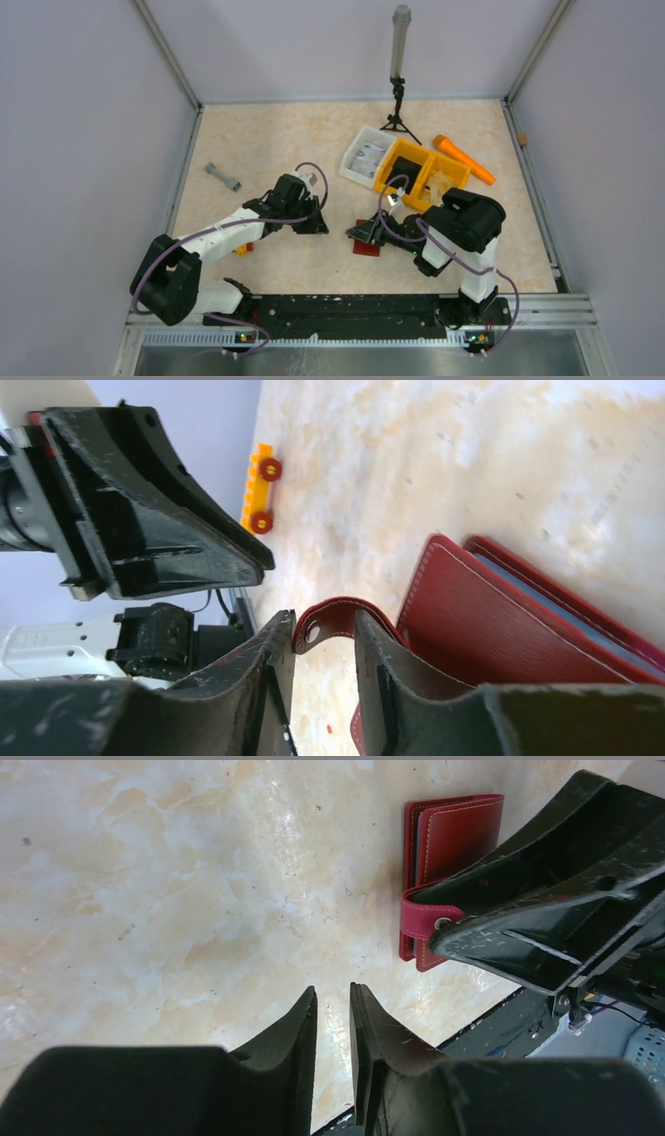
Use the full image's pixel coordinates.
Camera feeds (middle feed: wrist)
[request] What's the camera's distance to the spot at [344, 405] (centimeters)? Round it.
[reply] 25 centimeters.
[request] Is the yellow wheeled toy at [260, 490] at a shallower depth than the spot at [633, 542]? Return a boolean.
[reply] False
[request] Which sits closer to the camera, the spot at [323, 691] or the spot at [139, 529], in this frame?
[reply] The spot at [139, 529].
